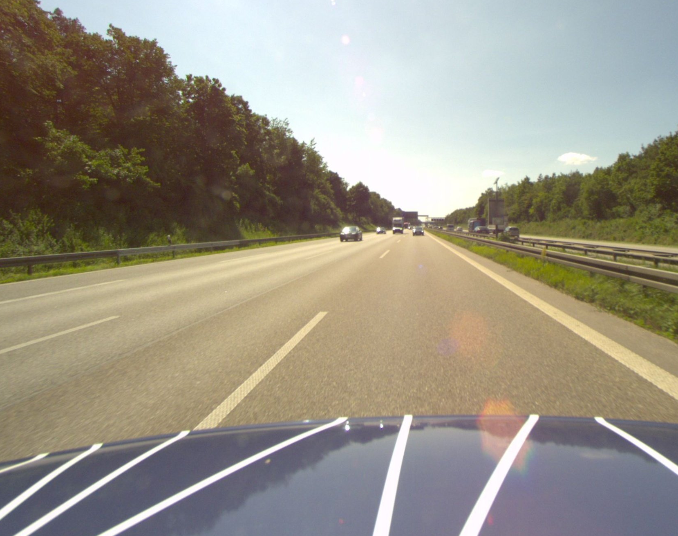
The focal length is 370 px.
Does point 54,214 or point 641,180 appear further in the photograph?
point 641,180

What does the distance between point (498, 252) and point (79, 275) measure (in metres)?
17.6

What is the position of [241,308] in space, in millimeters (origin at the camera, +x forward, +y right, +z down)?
(8623, -1954, 806)

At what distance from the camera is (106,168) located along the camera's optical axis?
25444 millimetres

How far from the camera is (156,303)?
9675mm

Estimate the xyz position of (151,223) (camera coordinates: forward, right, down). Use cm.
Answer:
(2905, -1271, -328)

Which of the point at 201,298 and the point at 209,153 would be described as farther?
the point at 209,153

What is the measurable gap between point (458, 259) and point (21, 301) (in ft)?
47.5

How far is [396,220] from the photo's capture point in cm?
7592

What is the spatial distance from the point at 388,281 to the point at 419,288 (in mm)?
1611

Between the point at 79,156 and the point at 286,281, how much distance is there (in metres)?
19.8

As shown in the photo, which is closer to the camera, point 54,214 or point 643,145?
point 54,214

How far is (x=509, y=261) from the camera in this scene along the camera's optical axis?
1281 cm

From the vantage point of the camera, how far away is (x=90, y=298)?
11.0 metres

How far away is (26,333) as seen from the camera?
7.51 meters

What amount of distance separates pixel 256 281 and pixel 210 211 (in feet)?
90.3

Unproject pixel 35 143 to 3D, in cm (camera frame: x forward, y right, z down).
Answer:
(2375, -1643, -709)

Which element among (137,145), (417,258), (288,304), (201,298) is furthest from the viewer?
(137,145)

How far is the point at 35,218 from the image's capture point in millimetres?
21704

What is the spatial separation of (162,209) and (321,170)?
3993 cm

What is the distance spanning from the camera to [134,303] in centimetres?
994

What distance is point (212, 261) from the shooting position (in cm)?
2115

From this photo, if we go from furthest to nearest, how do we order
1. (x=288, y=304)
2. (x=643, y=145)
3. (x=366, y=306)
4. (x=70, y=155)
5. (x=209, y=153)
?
(x=643, y=145) > (x=209, y=153) > (x=70, y=155) > (x=288, y=304) > (x=366, y=306)
